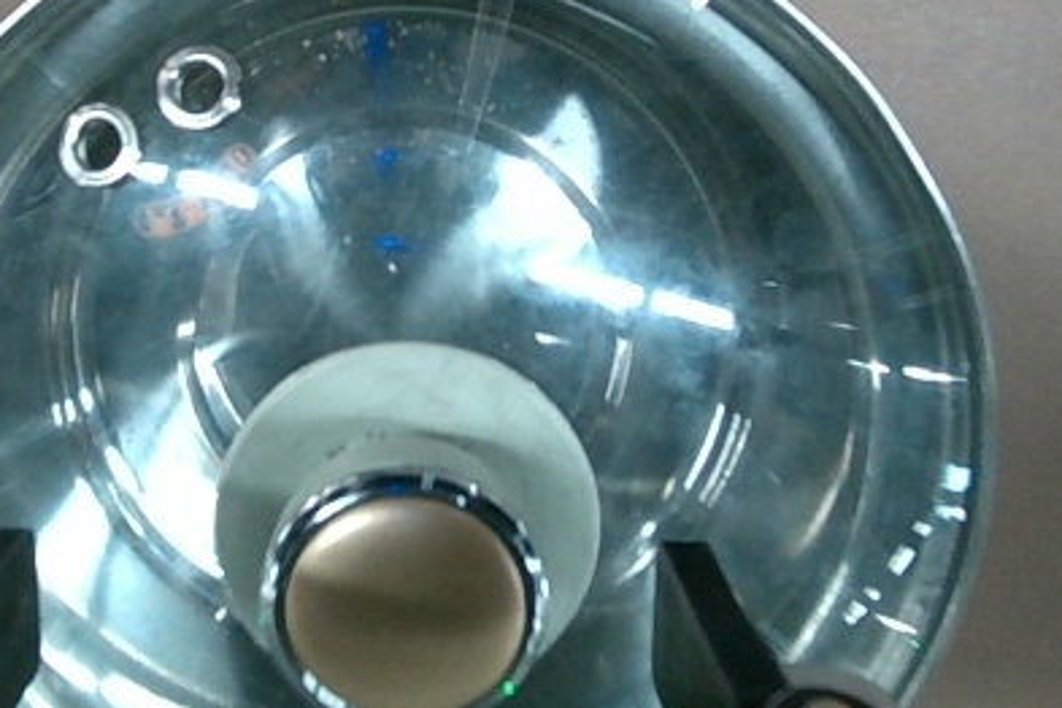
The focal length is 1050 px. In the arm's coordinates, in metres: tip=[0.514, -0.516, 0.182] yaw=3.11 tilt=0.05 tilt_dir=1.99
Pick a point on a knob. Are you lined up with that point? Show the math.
Knob: at (406, 603)
Where the gripper would land: (348, 594)
Offset right in the image ≈ 0.009 m
Offset up in the image ≈ -0.001 m
Image right, in the arm's axes = (cos(yaw), sin(yaw)) = (cos(3.11), sin(3.11)) = (-1.000, 0.032)
Image up, in the arm's axes = (-sin(yaw), cos(yaw)) = (-0.032, -1.000)
Move = offset right × image right + offset up × image up = 0.009 × (-1.000, 0.032) + (-0.001) × (-0.032, -1.000) = (-0.009, 0.001) m
Goal = tip + move = (0.514, -0.516) + (-0.009, 0.001) = (0.505, -0.515) m
Length of the move = √((-0.009)² + 0.001²) = 0.009 m
Lined up (within 0.02 m)? 0.009 < 0.02, so yes
